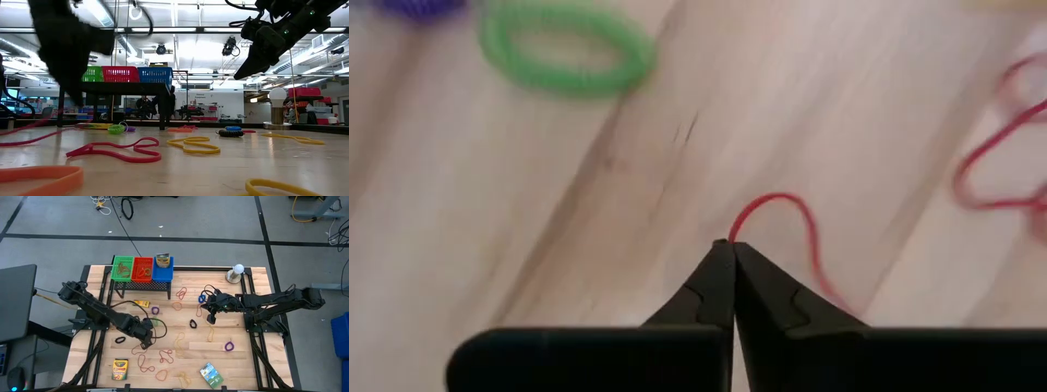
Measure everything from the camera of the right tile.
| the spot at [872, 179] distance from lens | 15cm |
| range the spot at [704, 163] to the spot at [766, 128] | 3cm |
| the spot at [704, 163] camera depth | 15cm |
